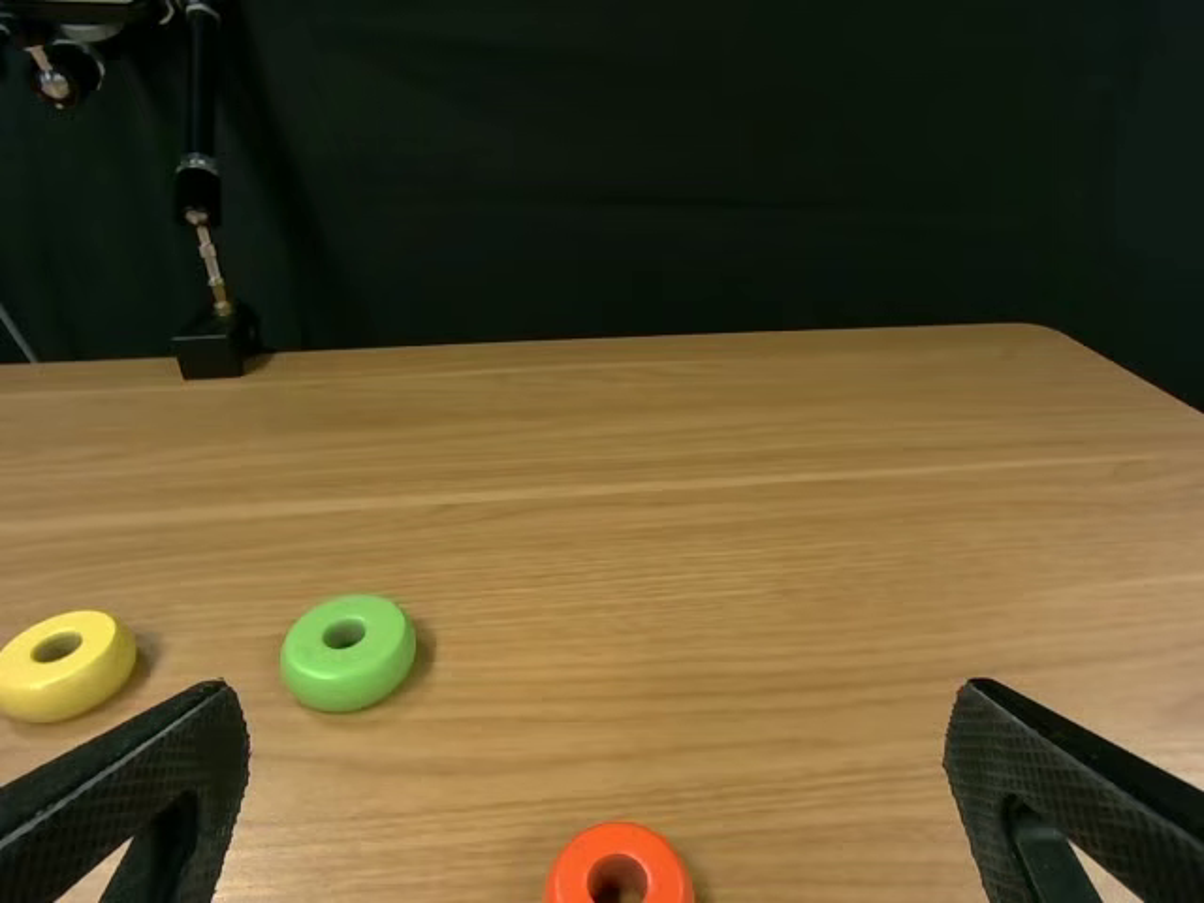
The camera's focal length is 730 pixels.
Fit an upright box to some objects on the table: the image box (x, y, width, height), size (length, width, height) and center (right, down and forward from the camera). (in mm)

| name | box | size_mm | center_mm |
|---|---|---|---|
| green ring | [280, 594, 138, 119] | [50, 45, 21] | [-101, 85, 295] |

